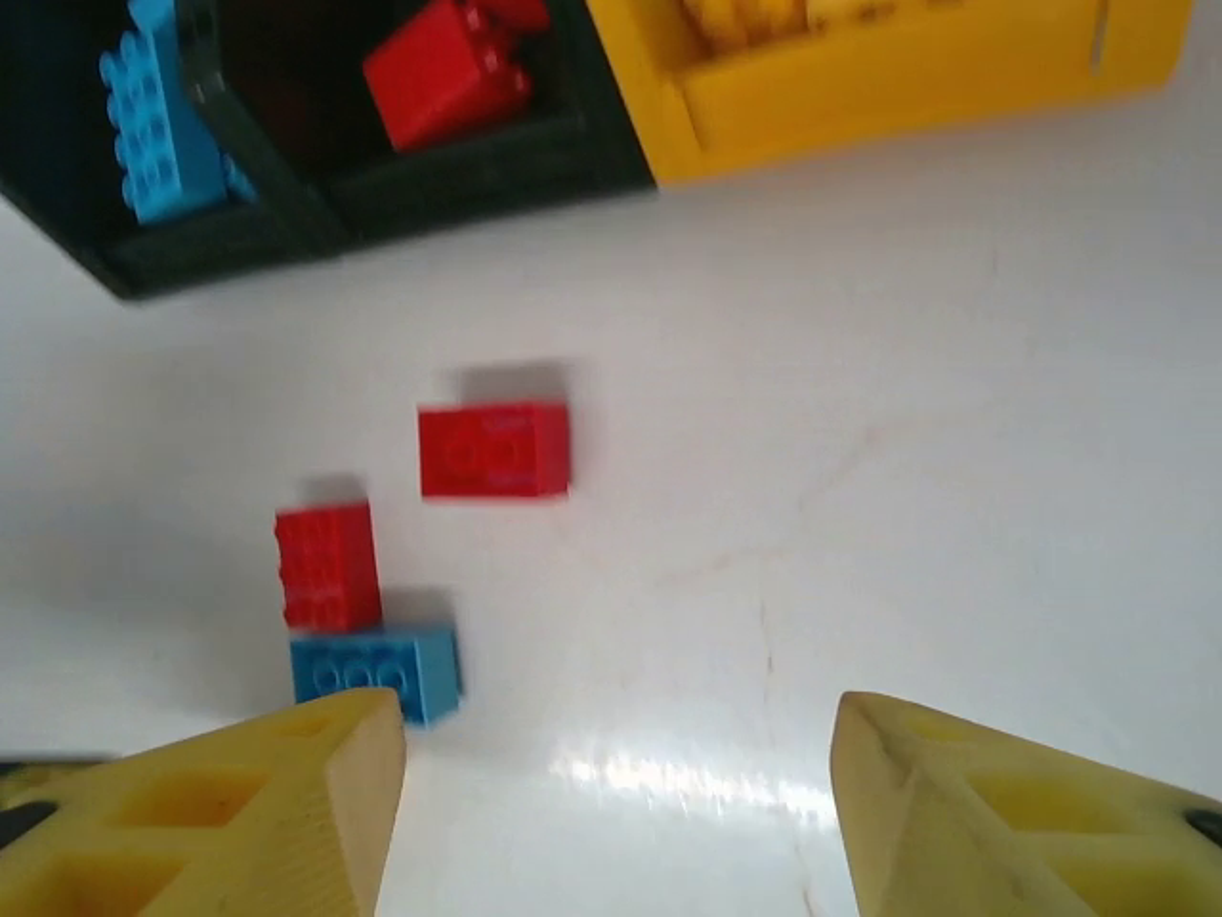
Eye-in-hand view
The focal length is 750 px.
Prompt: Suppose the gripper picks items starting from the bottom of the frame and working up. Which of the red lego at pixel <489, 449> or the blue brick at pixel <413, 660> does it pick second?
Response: the red lego

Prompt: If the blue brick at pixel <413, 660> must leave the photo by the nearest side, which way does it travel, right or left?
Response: left

